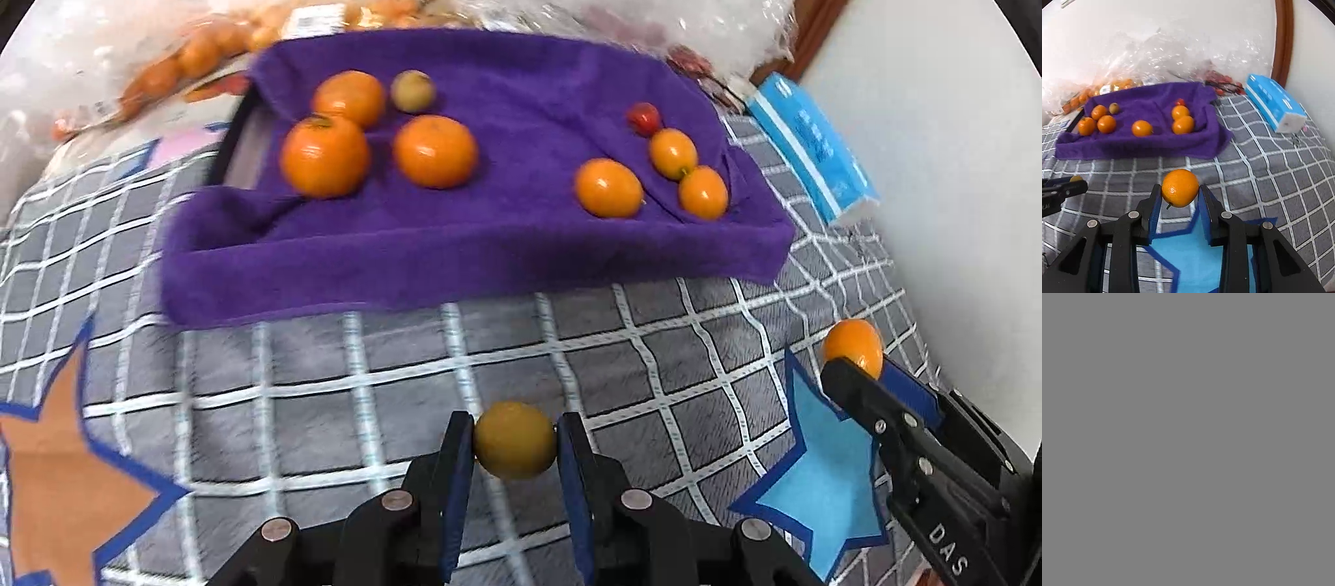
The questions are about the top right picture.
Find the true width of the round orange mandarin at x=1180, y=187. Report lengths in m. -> about 0.031 meters
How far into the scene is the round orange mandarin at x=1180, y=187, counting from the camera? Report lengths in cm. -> about 10.5 centimeters
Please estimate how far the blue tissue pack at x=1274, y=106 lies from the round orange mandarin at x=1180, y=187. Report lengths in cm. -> about 23.7 centimeters
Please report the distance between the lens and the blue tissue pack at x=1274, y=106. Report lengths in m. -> about 0.209 meters
